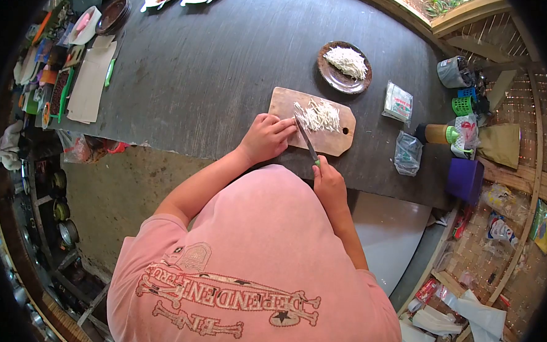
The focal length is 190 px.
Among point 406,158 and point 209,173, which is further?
point 406,158

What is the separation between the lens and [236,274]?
0.20 m

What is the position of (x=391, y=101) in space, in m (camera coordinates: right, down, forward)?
(0.401, -0.243, 0.523)

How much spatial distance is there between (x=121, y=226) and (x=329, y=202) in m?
2.22

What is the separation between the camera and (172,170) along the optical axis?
153.5 cm

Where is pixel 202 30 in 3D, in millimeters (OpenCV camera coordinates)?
(-240, -475, 473)

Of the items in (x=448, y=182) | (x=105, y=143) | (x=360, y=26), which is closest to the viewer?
(x=360, y=26)

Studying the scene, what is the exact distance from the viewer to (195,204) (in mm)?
417

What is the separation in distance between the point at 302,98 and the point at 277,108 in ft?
0.27

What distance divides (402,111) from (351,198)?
0.41 meters

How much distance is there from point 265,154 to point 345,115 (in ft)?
0.91

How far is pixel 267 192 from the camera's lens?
0.37 metres

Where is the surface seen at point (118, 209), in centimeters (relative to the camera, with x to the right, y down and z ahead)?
(-180.9, 41.7, 160.7)

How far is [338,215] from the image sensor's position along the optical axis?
44.9 centimetres

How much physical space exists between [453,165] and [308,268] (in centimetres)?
92.9

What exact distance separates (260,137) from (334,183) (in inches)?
8.71

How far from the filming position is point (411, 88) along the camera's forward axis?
1.813 feet

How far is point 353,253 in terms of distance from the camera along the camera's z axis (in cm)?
43.3

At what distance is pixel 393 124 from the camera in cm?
57.4

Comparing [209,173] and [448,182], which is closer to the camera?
[209,173]

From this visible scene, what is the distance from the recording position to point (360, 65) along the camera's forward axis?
0.51 m

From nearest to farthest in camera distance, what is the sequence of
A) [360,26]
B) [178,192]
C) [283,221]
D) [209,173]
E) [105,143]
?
1. [283,221]
2. [178,192]
3. [209,173]
4. [360,26]
5. [105,143]

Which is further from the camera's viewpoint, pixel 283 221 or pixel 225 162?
pixel 225 162
